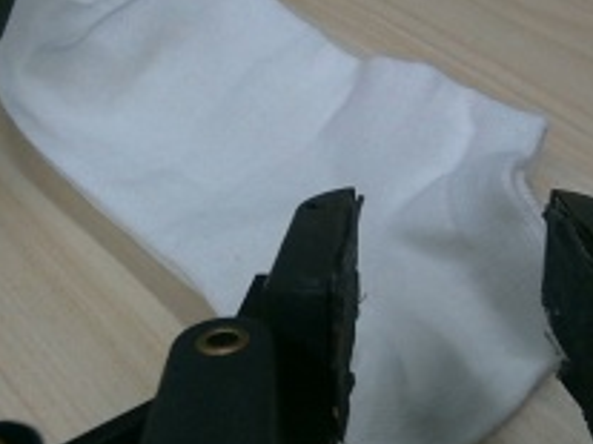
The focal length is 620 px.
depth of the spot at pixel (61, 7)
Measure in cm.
About 20.0 cm.

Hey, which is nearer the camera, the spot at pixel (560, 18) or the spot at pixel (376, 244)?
The spot at pixel (376, 244).

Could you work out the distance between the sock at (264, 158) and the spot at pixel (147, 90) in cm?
About 4.1 cm.

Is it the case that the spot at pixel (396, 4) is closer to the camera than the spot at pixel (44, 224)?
No.

